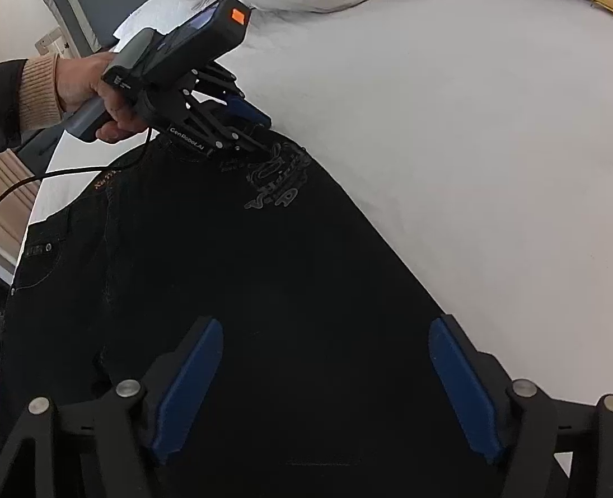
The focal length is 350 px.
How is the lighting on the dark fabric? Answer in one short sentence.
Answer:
The dark fabric is dimly lit, so little detail shows in much of it.
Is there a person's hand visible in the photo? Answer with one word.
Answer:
Yes
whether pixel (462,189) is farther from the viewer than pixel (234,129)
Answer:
no
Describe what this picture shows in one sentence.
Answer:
A pair of black pants lies on a white sheet while a hand at the upper left holds a gripper device over the fabric, and the blue-padded jaws of another gripper are visible at the bottom.
